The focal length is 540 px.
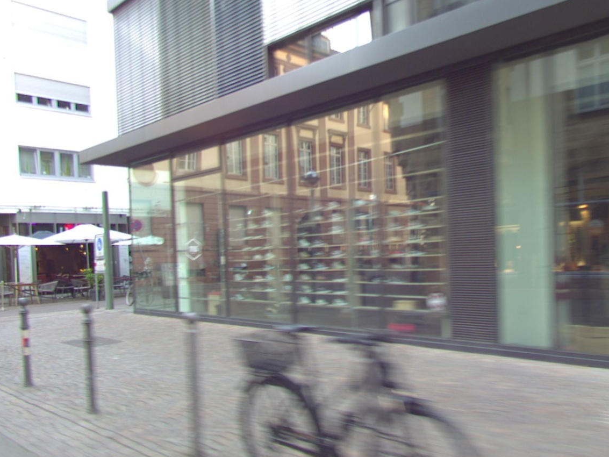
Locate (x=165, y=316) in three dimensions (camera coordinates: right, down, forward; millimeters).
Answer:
(-3195, 2015, 12844)

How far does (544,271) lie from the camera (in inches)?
256

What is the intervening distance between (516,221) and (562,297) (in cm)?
117

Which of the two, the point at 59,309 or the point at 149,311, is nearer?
the point at 149,311

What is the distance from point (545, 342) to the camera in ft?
21.3

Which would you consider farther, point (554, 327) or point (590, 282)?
point (554, 327)

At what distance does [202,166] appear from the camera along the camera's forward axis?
487 inches

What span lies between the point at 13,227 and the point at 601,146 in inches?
895

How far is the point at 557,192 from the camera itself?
6114 millimetres

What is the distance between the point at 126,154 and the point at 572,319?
1068 cm

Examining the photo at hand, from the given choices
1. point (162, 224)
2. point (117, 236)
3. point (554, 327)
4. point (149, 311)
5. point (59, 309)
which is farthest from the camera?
point (162, 224)

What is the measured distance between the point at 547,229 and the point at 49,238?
2045 centimetres

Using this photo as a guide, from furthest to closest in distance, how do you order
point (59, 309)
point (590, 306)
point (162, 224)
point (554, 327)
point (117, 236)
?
point (162, 224), point (117, 236), point (59, 309), point (554, 327), point (590, 306)

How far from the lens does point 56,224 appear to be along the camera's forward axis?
23998mm

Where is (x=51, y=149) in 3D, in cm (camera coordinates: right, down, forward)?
(-1050, -319, 2402)

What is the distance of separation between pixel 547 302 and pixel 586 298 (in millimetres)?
732

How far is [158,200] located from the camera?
27.2 metres

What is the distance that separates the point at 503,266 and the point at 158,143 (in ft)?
27.2

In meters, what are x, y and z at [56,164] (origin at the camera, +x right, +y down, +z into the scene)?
(-10.42, -2.59, 24.19)

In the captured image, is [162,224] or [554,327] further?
[162,224]

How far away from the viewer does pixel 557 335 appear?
622 cm

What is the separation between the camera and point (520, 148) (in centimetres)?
684

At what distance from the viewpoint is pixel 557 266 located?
609 centimetres
